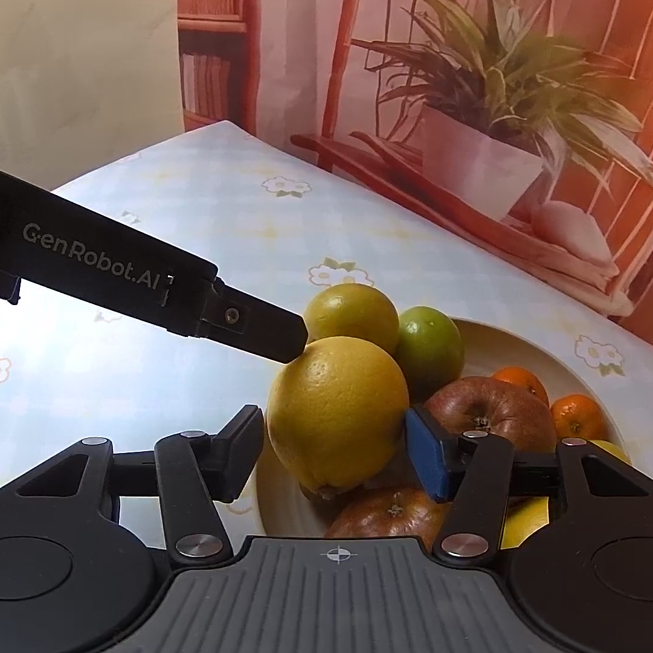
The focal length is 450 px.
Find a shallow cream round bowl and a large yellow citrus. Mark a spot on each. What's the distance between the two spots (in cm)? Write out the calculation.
Shallow cream round bowl: pixel (288, 513), depth ≈ 18.8 cm
Large yellow citrus: pixel (339, 402), depth ≈ 13.1 cm
Gap across the image ≈ 6.8 cm
Depth gap = 18.8 − 13.1 = 5.7 cm
Straight-line distance = √(gap across the image² + depth gap²) = √(6.8² + 5.7²) = 8.9 cm
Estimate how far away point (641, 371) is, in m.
0.282
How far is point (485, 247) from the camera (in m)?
0.465
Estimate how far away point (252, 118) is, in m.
0.592
